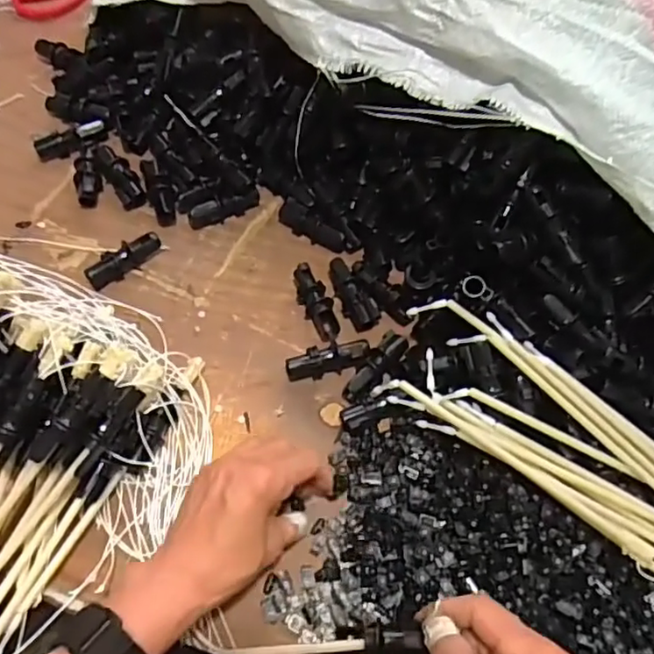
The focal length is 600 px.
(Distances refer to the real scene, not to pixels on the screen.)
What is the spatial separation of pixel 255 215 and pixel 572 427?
326mm

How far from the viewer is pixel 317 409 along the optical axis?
1.532 ft

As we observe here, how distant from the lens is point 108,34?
1.893 feet

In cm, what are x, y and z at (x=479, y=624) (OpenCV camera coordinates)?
(8.2, 16.1, 32.3)

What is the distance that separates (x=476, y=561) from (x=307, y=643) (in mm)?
123

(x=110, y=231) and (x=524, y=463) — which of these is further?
(x=110, y=231)

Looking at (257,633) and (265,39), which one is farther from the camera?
(265,39)

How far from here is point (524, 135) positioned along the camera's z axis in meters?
0.431

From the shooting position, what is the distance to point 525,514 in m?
0.420

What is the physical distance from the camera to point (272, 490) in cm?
36.1

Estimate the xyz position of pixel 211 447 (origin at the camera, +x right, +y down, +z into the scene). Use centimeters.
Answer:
(-8.5, 8.9, 44.1)

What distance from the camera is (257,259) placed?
0.528 meters

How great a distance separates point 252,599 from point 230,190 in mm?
332

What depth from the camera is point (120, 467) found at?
1.345 ft

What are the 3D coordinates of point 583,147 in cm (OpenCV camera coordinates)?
(17.7, -12.4, 41.3)

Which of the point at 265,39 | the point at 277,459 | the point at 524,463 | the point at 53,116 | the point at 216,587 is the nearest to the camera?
the point at 216,587

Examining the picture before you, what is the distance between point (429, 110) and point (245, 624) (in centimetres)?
39.2

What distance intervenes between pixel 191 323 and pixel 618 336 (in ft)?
1.124

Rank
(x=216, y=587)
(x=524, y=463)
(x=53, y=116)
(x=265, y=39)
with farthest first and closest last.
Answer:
1. (x=53, y=116)
2. (x=265, y=39)
3. (x=524, y=463)
4. (x=216, y=587)

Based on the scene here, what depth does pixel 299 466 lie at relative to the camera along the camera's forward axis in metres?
0.376

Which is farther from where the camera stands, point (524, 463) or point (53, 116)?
point (53, 116)

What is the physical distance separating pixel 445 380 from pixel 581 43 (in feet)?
0.842

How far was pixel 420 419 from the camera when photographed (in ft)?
1.467
